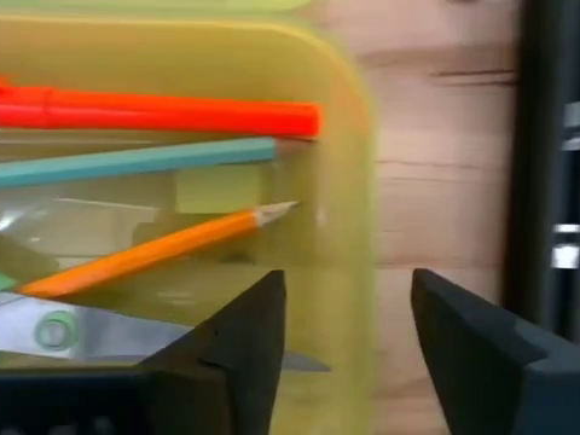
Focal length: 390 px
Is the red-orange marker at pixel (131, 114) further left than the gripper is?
Yep.
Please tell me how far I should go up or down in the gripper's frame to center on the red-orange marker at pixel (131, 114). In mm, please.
45mm up.
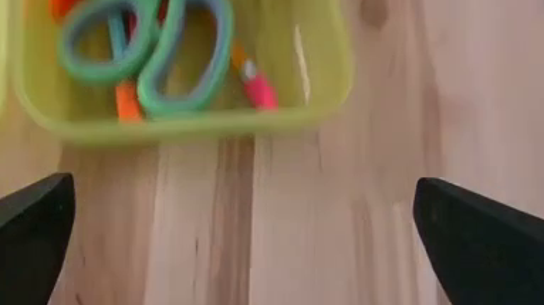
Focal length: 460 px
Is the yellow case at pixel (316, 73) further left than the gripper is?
Nope.
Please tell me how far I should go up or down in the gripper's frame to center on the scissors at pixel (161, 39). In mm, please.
18mm up.
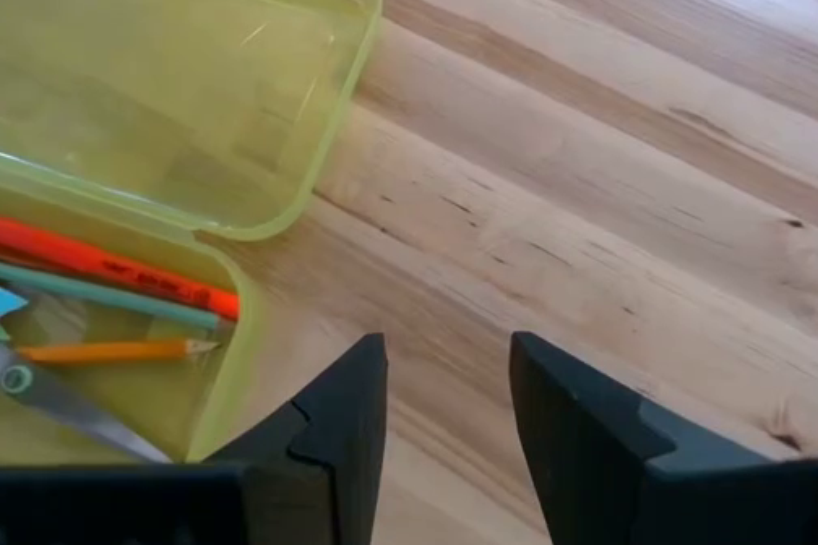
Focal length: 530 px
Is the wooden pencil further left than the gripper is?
Yep.
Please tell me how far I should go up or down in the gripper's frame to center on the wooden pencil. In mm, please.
60mm down.
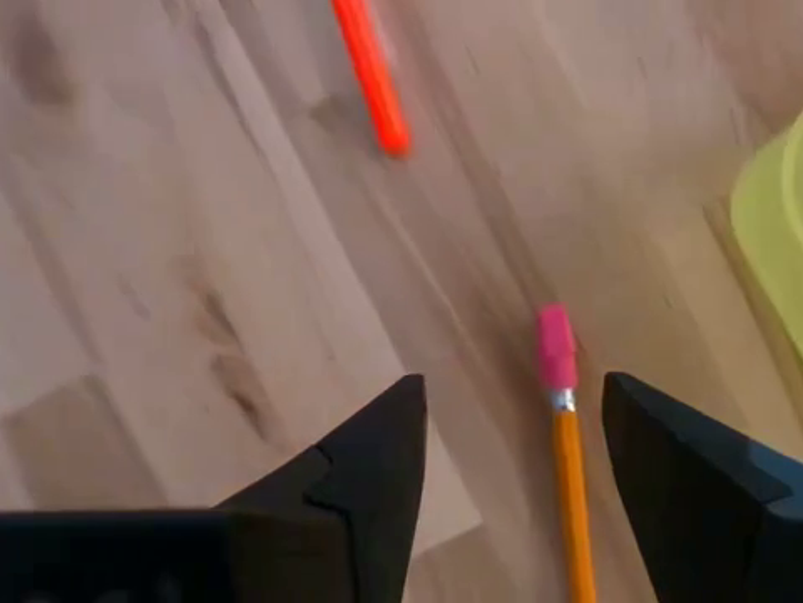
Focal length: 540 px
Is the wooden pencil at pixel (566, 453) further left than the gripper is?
Nope.
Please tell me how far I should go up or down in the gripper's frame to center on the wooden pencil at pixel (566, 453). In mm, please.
46mm down.
